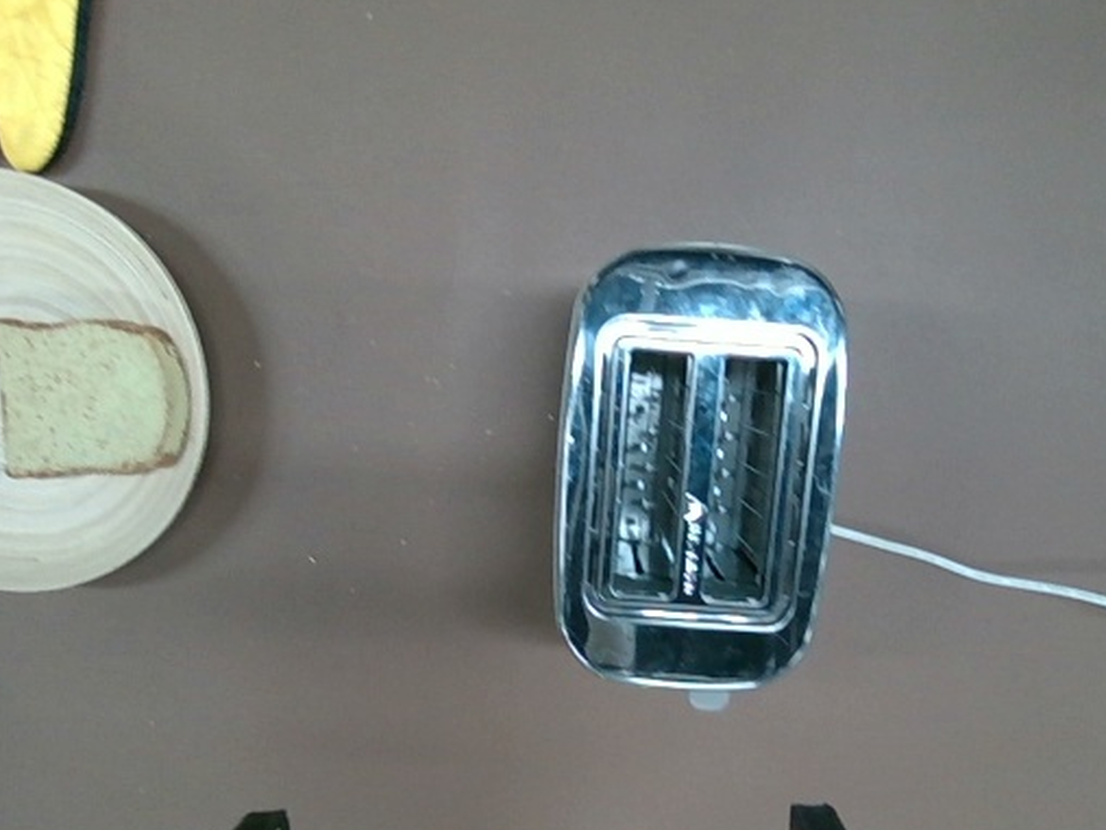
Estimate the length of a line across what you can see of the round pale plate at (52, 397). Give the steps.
True span ≈ 29.6 cm
Opposite edges: (52, 184), (52, 589)
Span in the image = 589 − 184 = 405 px
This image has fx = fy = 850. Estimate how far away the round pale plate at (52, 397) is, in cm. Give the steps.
Distance = focal length × true span / span in the image = 850 × 29.6 / 405 = 62.1 cm
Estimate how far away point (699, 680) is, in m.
0.493
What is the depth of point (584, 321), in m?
0.455
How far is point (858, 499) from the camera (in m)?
0.650
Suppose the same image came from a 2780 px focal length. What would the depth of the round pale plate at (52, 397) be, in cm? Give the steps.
Distance = focal length × true span / span in the image = 2780 × 29.6 / 405 = 203.2 cm
